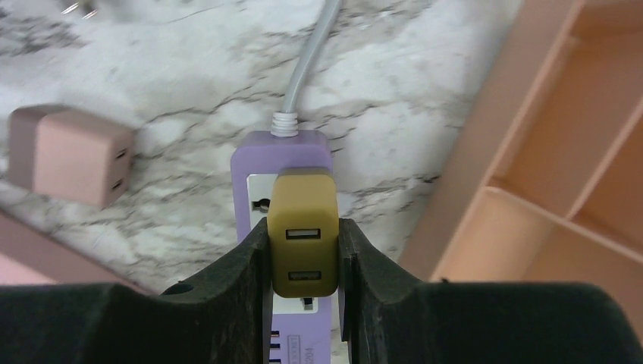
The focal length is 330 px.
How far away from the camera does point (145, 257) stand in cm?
20.5

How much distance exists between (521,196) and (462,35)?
0.283 feet

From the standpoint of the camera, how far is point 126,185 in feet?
0.608

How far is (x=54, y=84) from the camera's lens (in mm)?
169

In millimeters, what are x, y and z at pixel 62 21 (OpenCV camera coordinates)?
(-128, -80, 159)

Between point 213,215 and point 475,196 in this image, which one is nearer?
point 475,196

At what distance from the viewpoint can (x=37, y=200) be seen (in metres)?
0.190

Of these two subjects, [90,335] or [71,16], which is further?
[71,16]

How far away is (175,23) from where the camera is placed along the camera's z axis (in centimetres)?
16.1

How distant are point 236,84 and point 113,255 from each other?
0.134 metres

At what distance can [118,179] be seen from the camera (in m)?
0.174

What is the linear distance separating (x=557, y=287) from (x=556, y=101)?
16.1 cm

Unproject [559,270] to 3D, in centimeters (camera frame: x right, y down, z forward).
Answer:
(12.0, 4.4, 16.5)

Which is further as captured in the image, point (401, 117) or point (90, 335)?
point (401, 117)

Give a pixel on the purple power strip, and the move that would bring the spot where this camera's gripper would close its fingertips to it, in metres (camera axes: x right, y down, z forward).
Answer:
(282, 152), offset (-0.012, -0.033, 0.003)

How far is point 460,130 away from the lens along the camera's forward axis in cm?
18.4

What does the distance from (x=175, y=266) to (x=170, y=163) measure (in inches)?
2.69

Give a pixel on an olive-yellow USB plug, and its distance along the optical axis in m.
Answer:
(303, 235), 0.124 m

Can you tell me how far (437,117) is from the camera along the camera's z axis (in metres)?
0.181
